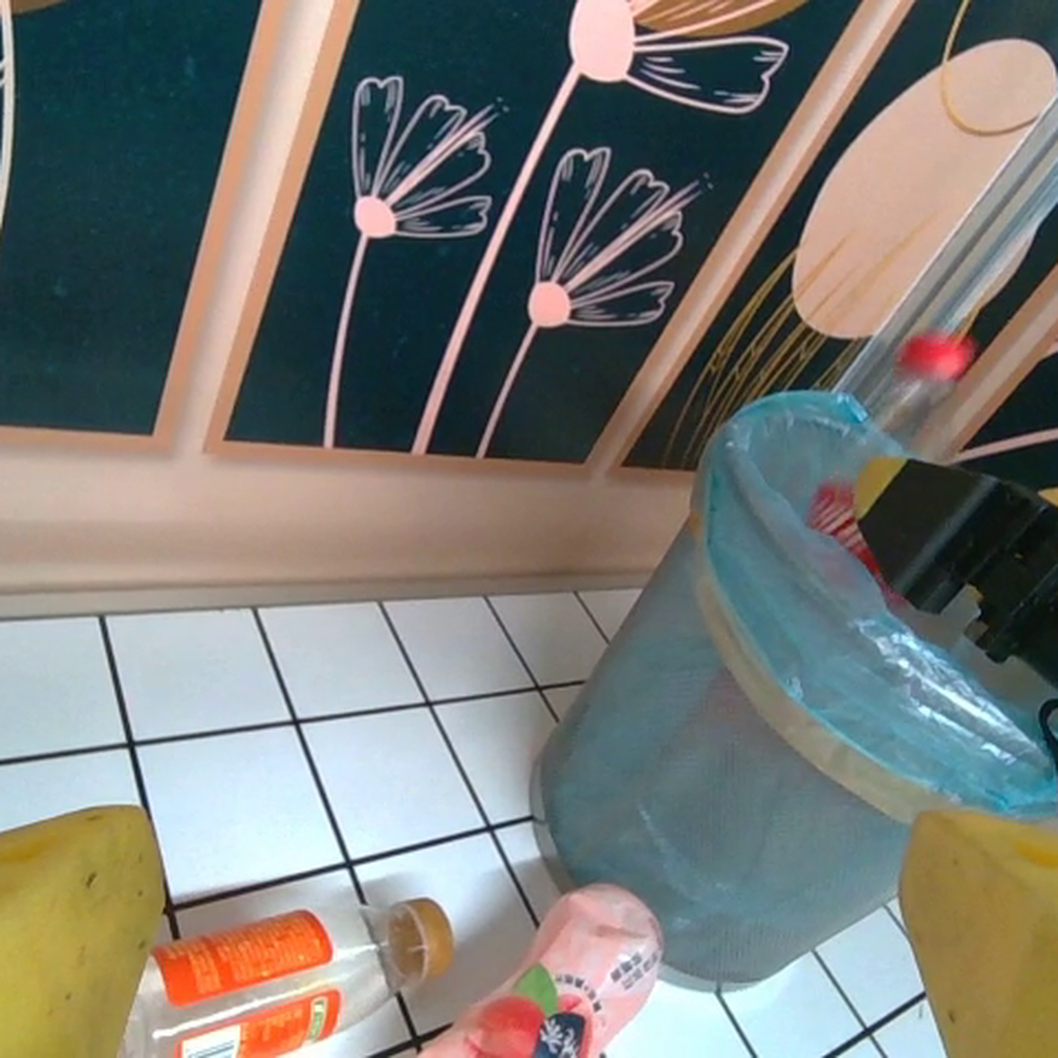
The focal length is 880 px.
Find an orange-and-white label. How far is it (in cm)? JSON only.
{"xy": [201, 968], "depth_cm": 36.3}
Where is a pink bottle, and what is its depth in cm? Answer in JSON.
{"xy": [589, 970], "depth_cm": 44.3}
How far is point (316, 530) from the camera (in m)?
0.647
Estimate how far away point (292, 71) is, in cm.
41.7
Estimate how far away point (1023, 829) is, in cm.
8.5
